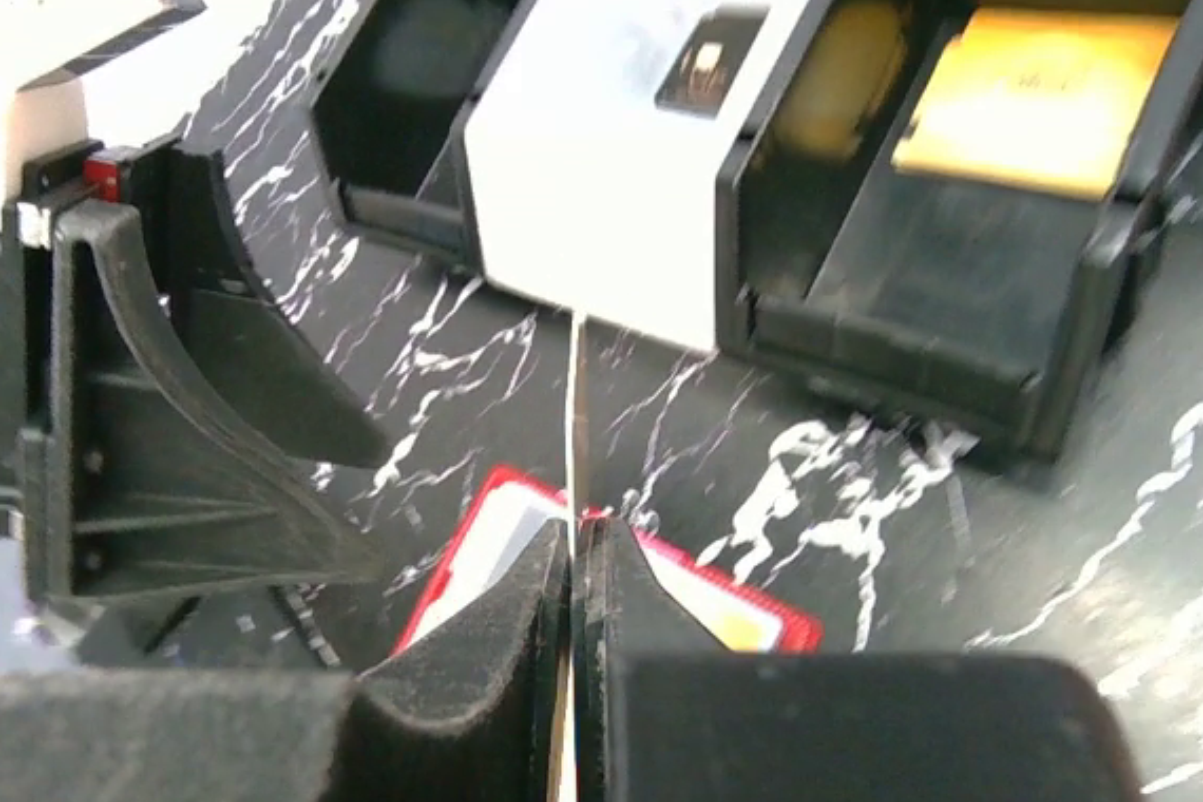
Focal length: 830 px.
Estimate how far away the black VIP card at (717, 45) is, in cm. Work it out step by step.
Physical size ≈ 5.5 cm
Edges: (682, 111), (737, 9)
Size in the image = √((737 - 682)² + (111 - 9)²) = 116 px
Distance = focal length · physical size / size in the image = 830 · 5.5 / 116 = 39.4 cm
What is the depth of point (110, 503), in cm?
21.0
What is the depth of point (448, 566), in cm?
35.1
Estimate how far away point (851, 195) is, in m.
0.32
